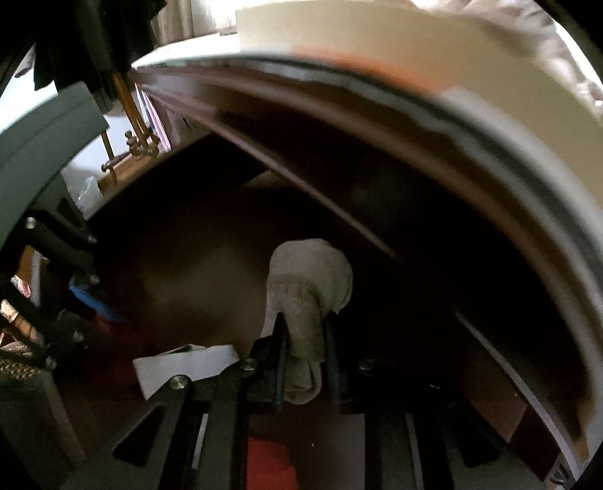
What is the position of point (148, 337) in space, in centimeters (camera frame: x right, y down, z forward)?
(-11.7, 5.8, 13.8)

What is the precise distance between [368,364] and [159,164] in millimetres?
183

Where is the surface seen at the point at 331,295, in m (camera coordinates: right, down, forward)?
(0.015, 0.019, 0.123)

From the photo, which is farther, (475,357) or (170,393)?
(475,357)

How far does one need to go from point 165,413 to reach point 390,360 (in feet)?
0.452

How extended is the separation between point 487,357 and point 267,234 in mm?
214

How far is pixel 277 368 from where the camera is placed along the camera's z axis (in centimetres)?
8.1

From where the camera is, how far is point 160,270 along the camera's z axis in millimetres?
167

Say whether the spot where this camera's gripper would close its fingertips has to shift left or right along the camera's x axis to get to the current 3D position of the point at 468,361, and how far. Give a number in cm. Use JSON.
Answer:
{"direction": "right", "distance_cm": 12.6}

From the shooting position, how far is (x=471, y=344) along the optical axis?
0.141 metres

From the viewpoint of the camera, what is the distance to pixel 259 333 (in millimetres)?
149

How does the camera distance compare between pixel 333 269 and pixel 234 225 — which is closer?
pixel 333 269

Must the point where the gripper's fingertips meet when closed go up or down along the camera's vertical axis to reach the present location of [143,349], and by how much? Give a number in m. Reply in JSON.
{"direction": "down", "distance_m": 0.030}

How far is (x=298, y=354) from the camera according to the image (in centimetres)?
10.5

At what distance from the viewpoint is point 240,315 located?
154 millimetres

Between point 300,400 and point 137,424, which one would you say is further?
point 300,400

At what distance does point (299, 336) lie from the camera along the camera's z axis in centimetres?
10.7

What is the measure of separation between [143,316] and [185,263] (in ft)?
0.186

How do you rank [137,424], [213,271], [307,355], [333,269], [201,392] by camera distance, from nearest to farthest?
1. [137,424]
2. [201,392]
3. [307,355]
4. [333,269]
5. [213,271]

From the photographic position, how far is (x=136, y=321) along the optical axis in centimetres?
14.3

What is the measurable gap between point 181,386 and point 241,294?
0.325ft

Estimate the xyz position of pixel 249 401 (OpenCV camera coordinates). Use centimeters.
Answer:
(-1.8, 4.7, 6.5)

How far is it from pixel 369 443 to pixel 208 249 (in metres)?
0.173

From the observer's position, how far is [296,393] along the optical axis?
111mm

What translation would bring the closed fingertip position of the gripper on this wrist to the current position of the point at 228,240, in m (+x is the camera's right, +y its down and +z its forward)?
(-0.064, -0.052, 0.055)

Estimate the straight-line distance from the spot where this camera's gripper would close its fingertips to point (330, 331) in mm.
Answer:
28

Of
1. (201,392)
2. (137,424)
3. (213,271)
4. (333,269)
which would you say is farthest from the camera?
(213,271)
